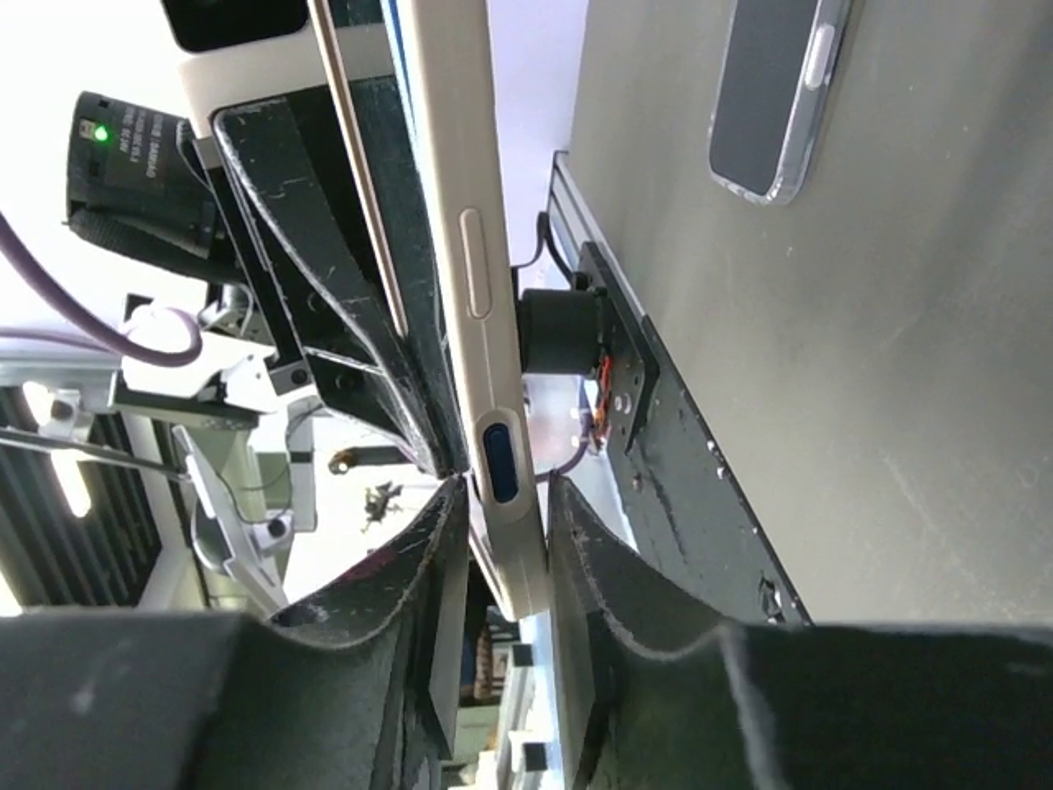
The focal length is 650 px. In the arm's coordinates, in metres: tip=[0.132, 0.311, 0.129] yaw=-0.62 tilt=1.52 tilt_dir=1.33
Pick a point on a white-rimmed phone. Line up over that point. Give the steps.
White-rimmed phone: pixel (783, 41)
Going straight down, the gripper lands at: (966, 501)
Offset right in the picture ≈ -0.018 m
Offset up in the picture ≈ 0.171 m
Picture right, in the arm's axes = (cos(yaw), sin(yaw)) = (cos(-0.62), sin(-0.62)) = (0.814, -0.581)
Picture up, in the arm's axes = (-sin(yaw), cos(yaw)) = (0.581, 0.814)
Move = offset right * picture right + offset up * picture up = -0.018 * (0.814, -0.581) + 0.171 * (0.581, 0.814) = (0.085, 0.150) m
New position = tip + move = (0.132, 0.311) + (0.085, 0.150) = (0.217, 0.461) m
Length of the move = sqrt(0.085^2 + 0.150^2) = 0.172 m
Lined up before the move (within 0.02 m)? 0.172 >= 0.02, so no
